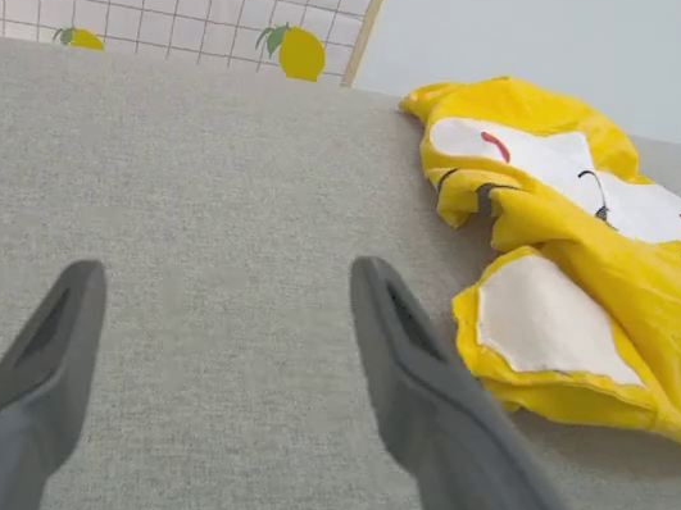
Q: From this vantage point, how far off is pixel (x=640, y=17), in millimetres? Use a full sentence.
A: Measured from the camera, pixel (x=640, y=17) is 1380 millimetres away.
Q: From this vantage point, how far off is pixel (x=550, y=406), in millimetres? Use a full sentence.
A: Measured from the camera, pixel (x=550, y=406) is 243 millimetres away.
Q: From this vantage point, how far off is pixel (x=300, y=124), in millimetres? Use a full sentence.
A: Measured from the camera, pixel (x=300, y=124) is 408 millimetres away.
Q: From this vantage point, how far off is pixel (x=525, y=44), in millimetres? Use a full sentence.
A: Measured from the camera, pixel (x=525, y=44) is 1342 millimetres away.
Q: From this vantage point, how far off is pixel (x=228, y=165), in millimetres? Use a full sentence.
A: Measured from the camera, pixel (x=228, y=165) is 330 millimetres away.
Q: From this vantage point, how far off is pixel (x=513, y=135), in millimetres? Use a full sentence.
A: Measured from the camera, pixel (x=513, y=135) is 399 millimetres away.
